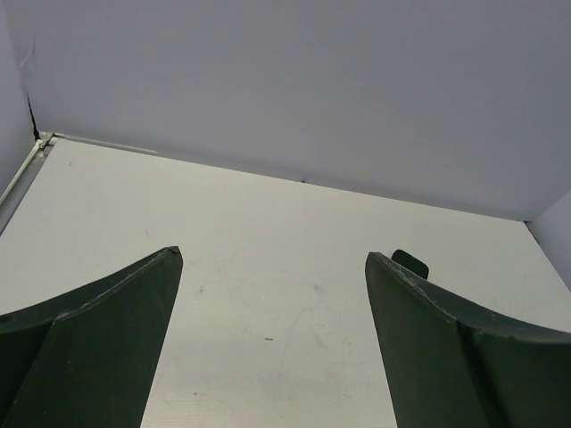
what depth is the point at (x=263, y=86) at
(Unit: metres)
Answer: 0.602 m
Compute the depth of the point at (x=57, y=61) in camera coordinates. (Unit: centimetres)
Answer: 54.9 cm
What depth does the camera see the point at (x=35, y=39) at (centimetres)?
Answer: 52.3 cm
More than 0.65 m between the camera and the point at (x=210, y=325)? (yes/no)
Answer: no
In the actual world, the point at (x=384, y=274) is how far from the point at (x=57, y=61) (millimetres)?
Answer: 638 mm
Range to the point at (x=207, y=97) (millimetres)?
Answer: 611 mm
